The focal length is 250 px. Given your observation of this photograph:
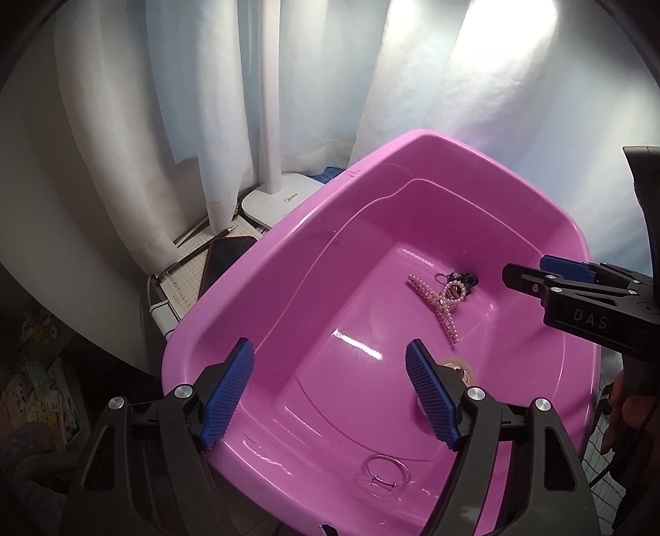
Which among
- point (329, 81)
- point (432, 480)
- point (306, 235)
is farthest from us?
point (329, 81)

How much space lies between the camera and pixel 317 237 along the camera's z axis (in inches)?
6.61

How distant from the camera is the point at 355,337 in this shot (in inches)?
11.79

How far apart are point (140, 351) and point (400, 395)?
54.0 centimetres

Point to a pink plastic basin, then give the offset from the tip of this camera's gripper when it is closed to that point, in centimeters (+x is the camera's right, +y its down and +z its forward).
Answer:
(289,231), offset (-2.3, -6.1, 1.0)

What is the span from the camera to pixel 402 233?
35.7cm

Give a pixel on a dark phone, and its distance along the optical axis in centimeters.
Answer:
[225,258], 35.3 centimeters

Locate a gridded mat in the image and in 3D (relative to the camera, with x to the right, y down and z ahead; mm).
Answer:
[186,280], at (-214, 6, 330)

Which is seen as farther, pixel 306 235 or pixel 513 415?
pixel 306 235

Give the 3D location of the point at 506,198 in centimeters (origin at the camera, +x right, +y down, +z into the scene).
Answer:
(21.2, -9.4, 24.0)

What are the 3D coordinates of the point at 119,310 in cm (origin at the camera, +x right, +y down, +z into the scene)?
(-38.7, 6.1, 33.9)

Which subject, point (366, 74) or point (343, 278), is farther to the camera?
point (366, 74)

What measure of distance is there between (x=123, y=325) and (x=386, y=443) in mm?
492

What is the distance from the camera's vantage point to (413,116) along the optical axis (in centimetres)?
31.5

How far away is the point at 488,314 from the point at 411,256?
0.152m

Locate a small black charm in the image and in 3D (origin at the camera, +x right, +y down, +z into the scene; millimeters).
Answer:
[464, 278], at (193, 3, 327)

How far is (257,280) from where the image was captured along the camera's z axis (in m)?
0.129

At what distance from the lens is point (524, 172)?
0.256 metres

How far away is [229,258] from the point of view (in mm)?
353

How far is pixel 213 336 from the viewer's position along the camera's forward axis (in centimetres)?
11.3

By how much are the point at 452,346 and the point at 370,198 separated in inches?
8.69

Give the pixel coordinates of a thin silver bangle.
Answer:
(386,470)
